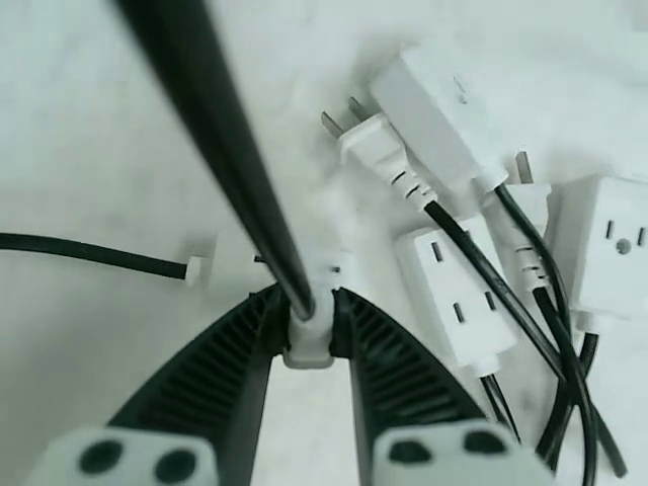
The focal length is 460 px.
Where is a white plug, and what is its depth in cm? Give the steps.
Position in the image: (458, 309)
Edges: (401, 237), (498, 364)
Apparent span = √((498 − 401)² + (364 − 237)²) = 160 px
Actual span ≈ 5.6 cm
Depth = focal length × actual span ÷ apparent span = 460 × 5.6 ÷ 160 = 16.1 cm
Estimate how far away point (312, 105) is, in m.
0.17
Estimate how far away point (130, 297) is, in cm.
15.8
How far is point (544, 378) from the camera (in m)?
0.17
